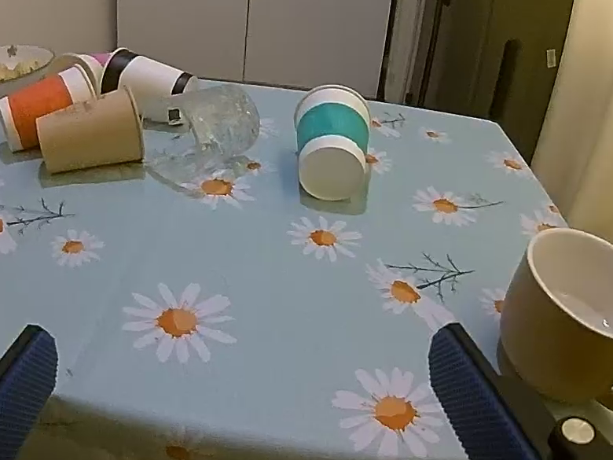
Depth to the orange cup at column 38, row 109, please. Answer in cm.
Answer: 42.3 centimeters
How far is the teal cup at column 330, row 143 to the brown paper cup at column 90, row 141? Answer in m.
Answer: 0.199 meters
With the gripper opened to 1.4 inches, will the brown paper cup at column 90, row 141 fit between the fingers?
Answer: no
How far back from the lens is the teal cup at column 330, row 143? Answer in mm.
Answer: 375 millimeters
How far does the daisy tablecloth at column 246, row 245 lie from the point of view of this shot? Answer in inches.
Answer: 13.6 inches
